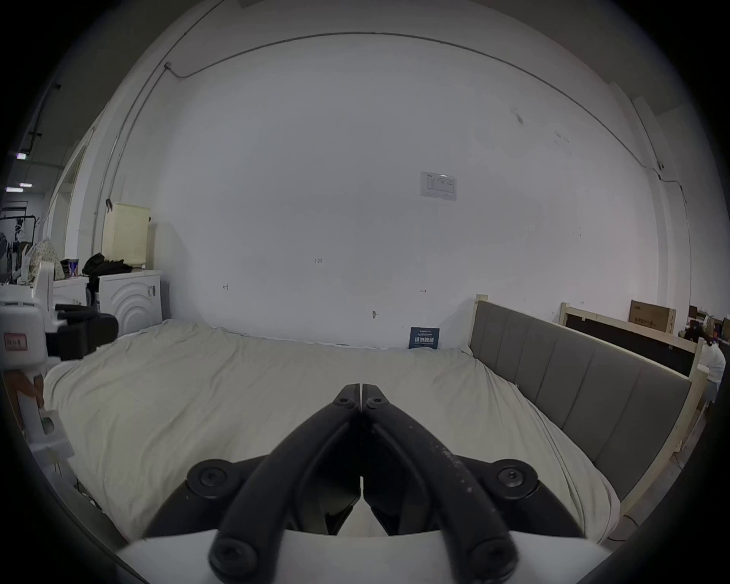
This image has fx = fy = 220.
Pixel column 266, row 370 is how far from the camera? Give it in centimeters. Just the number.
76.5

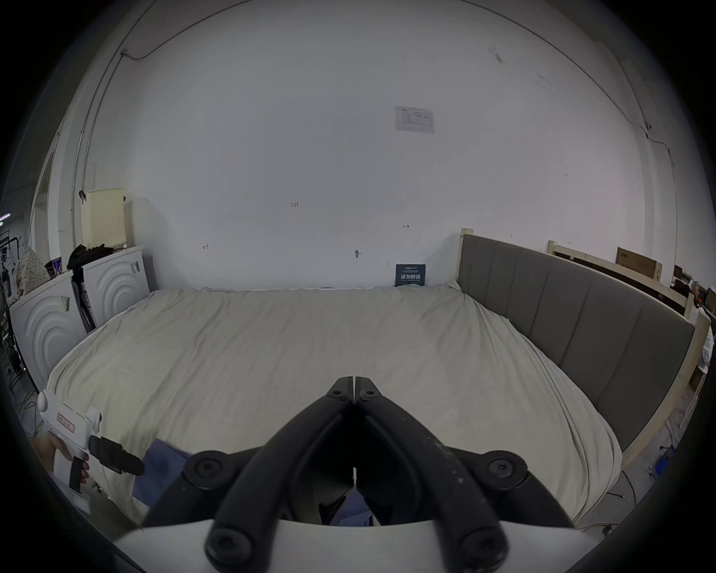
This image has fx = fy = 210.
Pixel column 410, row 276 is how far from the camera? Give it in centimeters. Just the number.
122.2

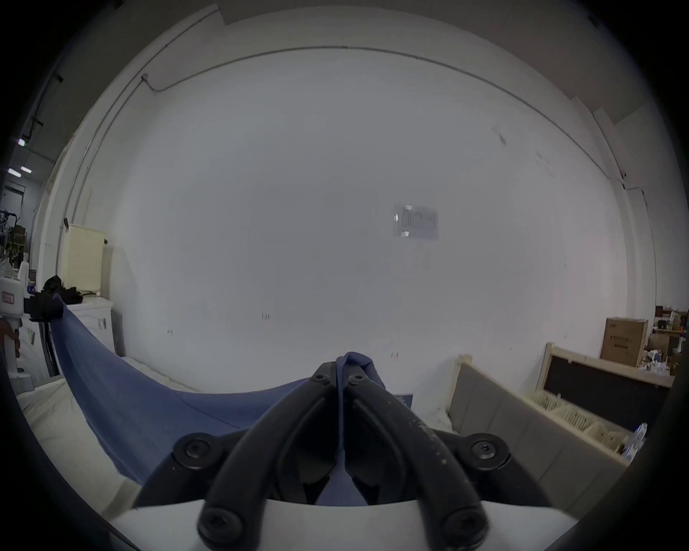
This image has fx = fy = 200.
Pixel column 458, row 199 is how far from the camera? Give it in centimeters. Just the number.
93.2

